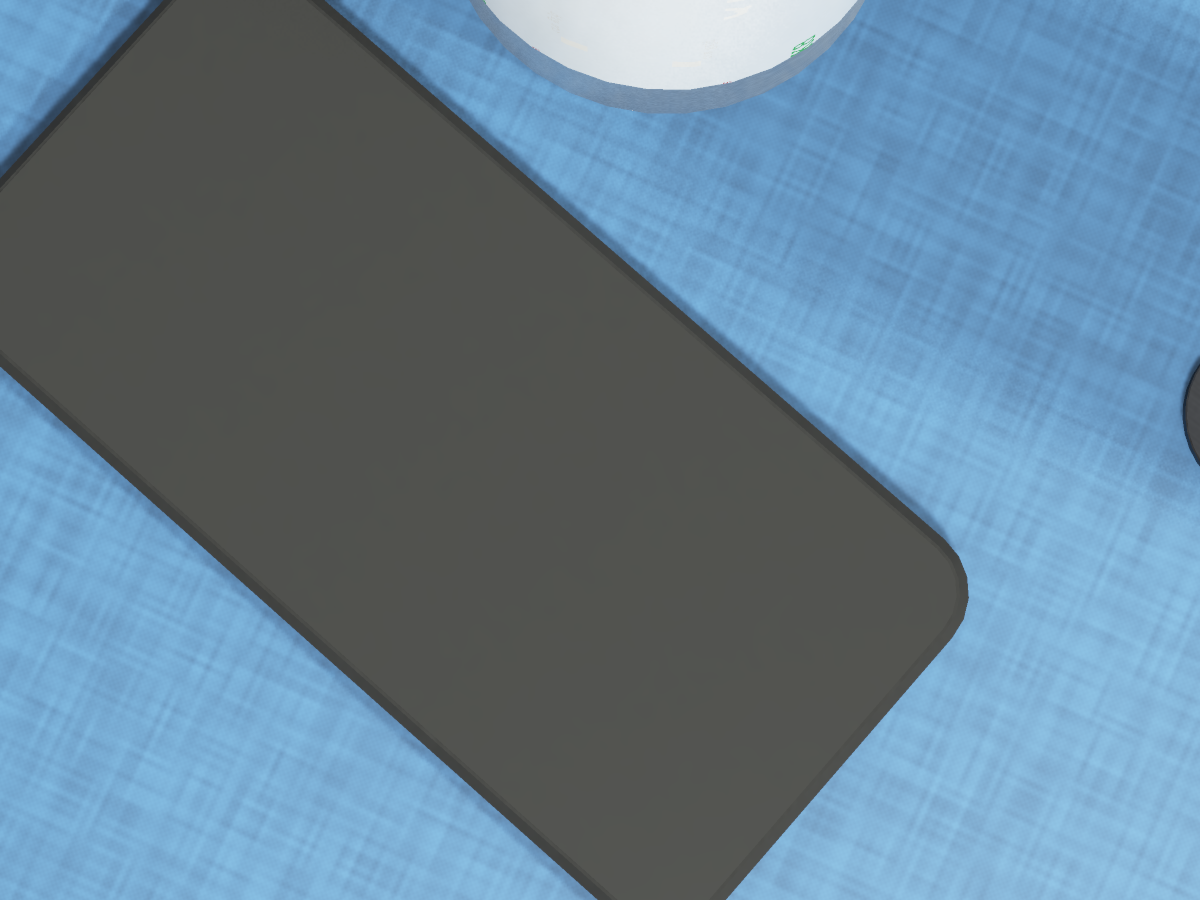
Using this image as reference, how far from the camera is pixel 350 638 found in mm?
329

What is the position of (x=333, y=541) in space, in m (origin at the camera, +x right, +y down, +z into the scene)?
(-0.038, 0.013, 0.330)

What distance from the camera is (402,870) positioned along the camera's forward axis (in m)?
0.334

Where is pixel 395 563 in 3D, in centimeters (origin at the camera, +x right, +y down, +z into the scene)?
(-2.9, 1.6, 33.0)

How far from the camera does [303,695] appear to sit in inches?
13.25

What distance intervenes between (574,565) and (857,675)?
4.3 cm

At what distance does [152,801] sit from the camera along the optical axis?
1.099ft

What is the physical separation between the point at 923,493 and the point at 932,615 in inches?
0.78

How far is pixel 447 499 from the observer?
0.331 meters

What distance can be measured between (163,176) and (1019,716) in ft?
0.483

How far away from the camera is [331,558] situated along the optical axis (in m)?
0.330

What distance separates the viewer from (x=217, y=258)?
1.096ft

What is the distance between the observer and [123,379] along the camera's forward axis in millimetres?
332

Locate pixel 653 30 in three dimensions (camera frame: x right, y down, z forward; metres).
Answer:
(0.007, -0.054, 0.298)

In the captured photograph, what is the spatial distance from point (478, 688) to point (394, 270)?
0.202 feet

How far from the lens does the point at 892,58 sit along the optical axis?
1.132 ft

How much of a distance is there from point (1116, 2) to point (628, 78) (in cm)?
7.8

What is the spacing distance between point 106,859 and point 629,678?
8.1 cm
